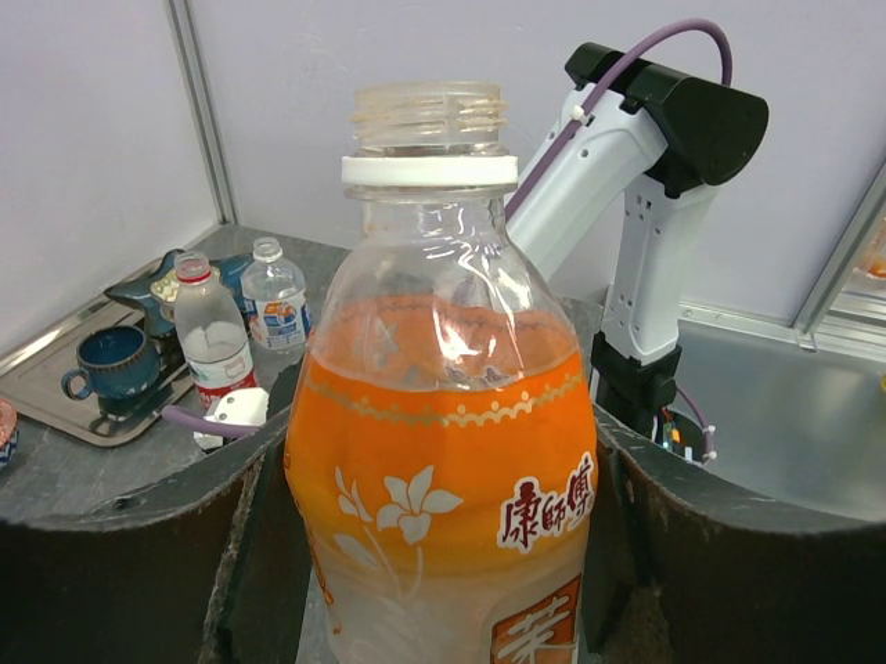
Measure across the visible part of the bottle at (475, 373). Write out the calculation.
Real span ≈ 5.0 cm
Edges: (302, 373), (583, 373)
Apparent span = 583 - 302 = 281 px
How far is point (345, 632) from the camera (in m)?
0.104
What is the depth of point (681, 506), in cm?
7.3
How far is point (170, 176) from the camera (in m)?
0.904
